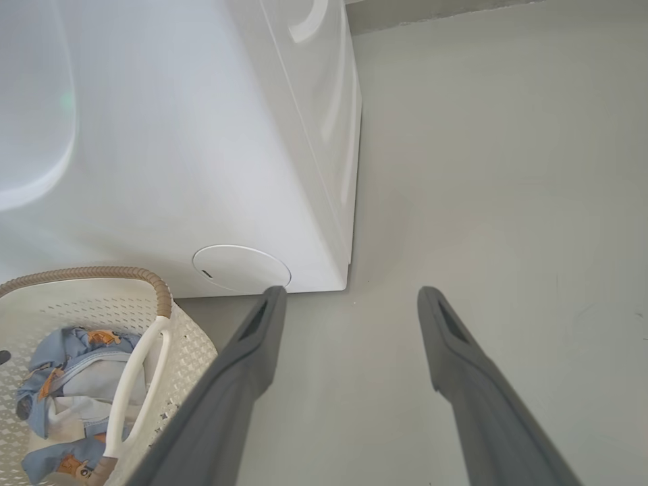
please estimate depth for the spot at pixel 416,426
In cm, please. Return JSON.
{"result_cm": 30.7}

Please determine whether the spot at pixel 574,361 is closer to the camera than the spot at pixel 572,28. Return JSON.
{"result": true}

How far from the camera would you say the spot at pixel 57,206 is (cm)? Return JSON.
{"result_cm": 31.4}

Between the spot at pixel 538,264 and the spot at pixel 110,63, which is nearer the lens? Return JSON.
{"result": "spot at pixel 110,63"}

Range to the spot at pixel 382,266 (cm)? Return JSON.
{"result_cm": 42.4}

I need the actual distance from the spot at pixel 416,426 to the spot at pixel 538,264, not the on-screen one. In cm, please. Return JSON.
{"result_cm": 22.9}

